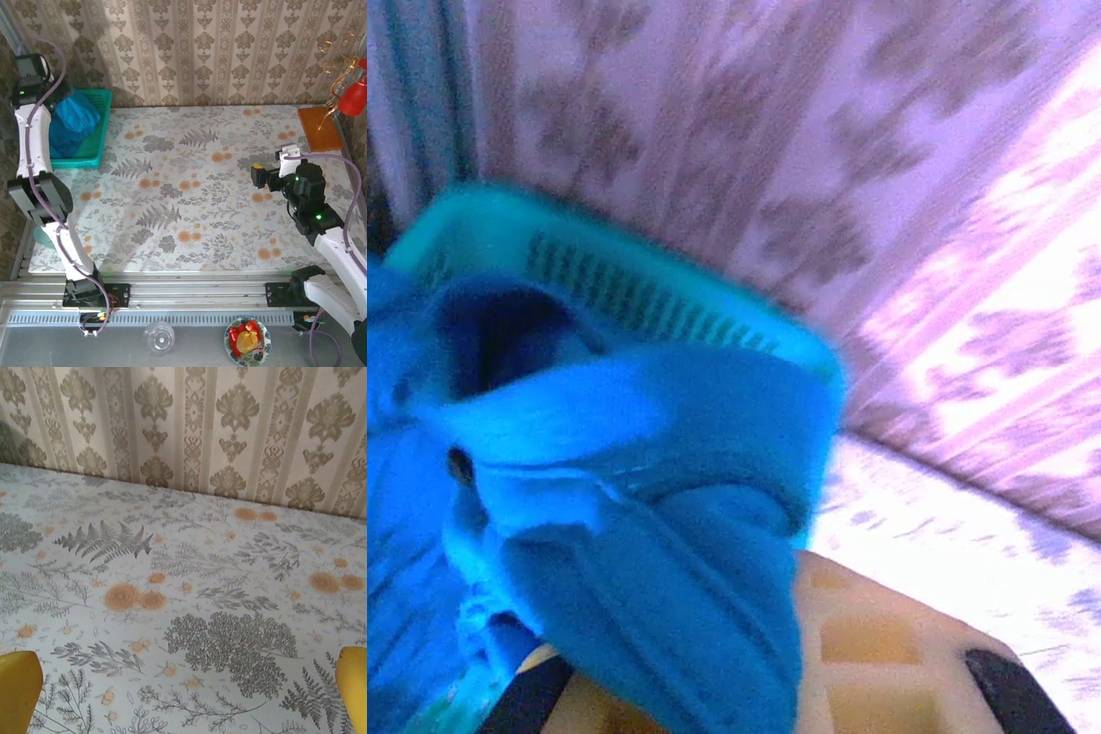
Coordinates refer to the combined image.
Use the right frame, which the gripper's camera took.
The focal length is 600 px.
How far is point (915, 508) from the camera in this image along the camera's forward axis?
1.528ft

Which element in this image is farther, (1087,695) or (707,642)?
(1087,695)

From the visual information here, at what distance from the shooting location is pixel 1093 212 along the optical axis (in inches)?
10.67

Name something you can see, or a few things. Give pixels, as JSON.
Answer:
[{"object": "t-shirt", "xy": [647, 505]}]

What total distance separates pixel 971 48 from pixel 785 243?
14.6 centimetres

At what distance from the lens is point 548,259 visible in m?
0.374

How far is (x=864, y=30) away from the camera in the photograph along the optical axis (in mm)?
239

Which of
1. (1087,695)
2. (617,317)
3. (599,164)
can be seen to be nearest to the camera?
(599,164)

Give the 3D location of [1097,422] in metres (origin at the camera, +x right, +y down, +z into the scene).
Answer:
(0.247, 0.038, 0.392)

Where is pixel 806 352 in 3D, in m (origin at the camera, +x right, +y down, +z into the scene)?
(0.046, -0.009, 0.376)

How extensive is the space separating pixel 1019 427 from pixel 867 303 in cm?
15.9

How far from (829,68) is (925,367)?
215 millimetres

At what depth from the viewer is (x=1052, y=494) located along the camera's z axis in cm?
48.3

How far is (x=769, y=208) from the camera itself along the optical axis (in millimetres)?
333

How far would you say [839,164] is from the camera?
0.296 meters

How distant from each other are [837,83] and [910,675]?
258 millimetres

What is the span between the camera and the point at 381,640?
0.990 feet

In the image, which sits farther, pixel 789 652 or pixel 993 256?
pixel 993 256
